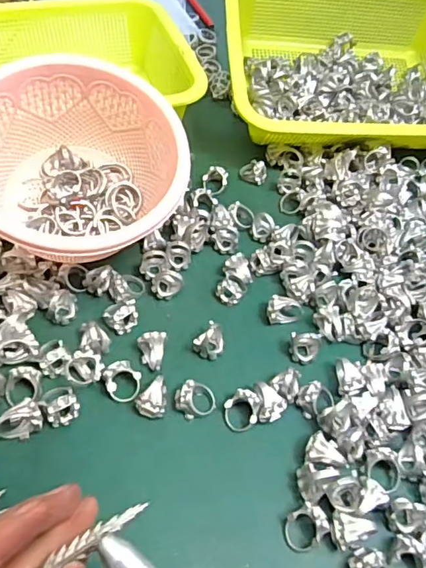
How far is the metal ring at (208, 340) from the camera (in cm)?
35.9
